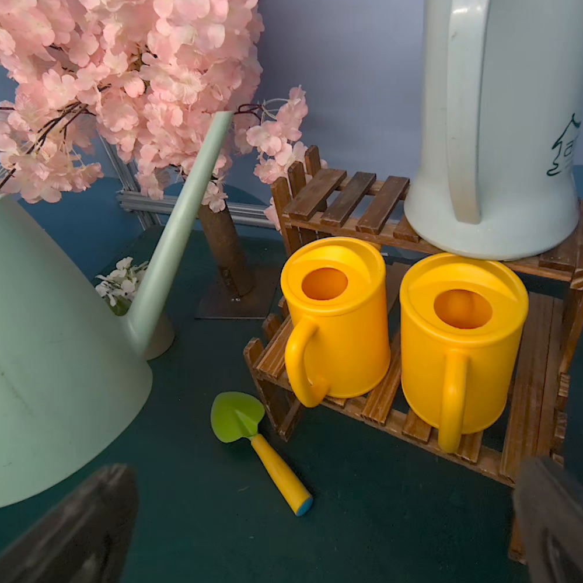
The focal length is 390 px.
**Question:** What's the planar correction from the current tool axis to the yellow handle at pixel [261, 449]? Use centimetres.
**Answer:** left 6 cm and down 33 cm

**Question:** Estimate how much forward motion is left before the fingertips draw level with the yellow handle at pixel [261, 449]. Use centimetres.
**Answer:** 29 cm

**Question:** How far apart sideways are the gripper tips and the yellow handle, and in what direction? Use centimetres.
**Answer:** left 6 cm

